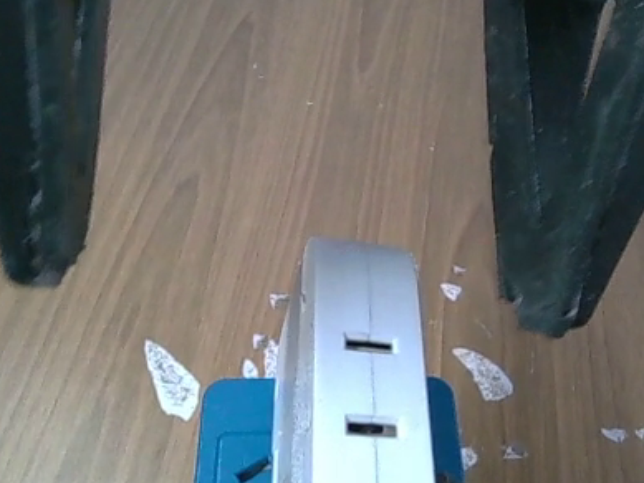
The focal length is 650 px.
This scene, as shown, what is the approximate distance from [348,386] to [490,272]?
0.654ft

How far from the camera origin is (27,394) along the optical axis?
239mm

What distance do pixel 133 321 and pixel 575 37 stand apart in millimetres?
202

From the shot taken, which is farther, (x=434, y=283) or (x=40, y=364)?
(x=434, y=283)

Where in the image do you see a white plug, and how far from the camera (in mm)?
[353, 447], 83 mm

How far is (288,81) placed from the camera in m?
0.349

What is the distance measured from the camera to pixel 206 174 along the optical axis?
0.307 metres

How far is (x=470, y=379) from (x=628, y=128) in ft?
0.609

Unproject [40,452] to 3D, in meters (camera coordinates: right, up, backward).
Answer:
(-0.099, -0.074, -0.226)

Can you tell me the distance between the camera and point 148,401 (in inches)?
9.36

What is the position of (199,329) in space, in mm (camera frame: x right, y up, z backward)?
(-48, -35, -256)

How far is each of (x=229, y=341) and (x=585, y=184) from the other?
19.5 cm

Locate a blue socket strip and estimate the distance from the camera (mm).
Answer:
[232, 422], 144 mm

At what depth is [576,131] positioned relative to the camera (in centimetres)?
7.9

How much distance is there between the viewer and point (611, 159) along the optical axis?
7.3cm

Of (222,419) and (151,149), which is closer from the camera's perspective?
(222,419)

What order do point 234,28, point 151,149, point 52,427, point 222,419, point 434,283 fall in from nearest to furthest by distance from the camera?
point 222,419 → point 52,427 → point 434,283 → point 151,149 → point 234,28

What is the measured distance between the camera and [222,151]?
317 mm

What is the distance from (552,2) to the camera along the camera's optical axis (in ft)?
0.359
